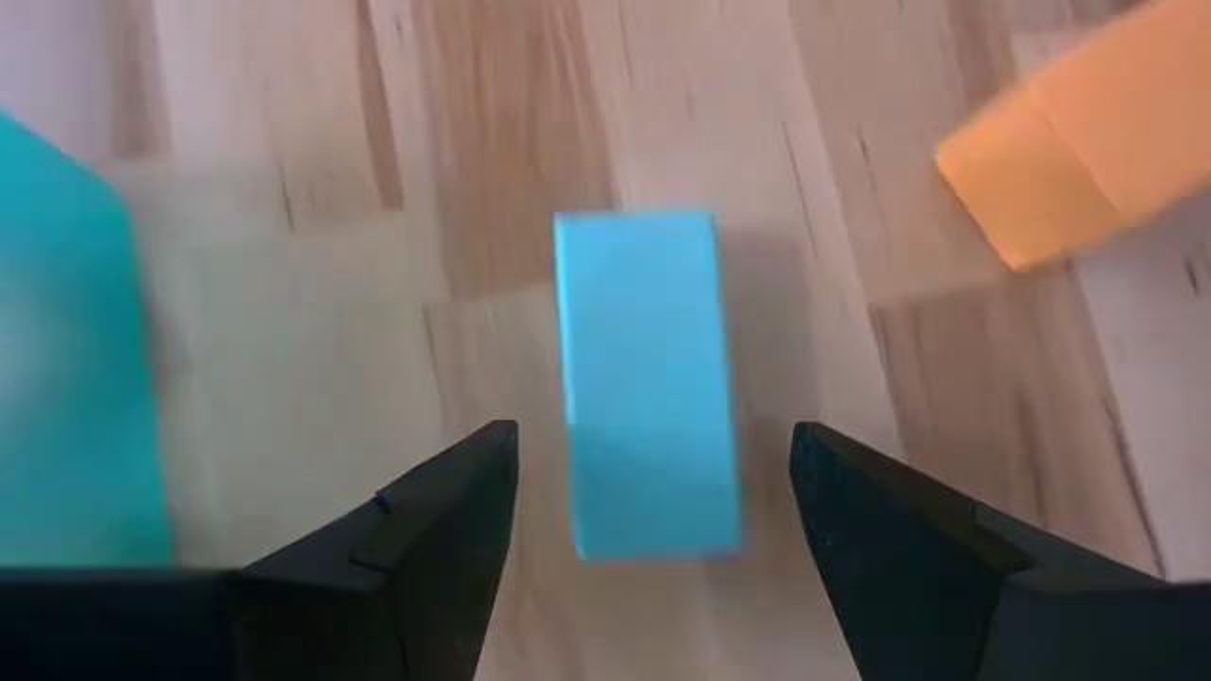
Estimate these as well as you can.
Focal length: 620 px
Moving a pointer leftward across the image, is the yellowish-orange block seen at (1073, 159) reached after the teal block seen at (636, 261)? no
If the yellowish-orange block seen at (1073, 159) is pushed straight away from the teal block seen at (636, 261), which way does the yellowish-orange block seen at (1073, 159) slide in the image, left or right? right
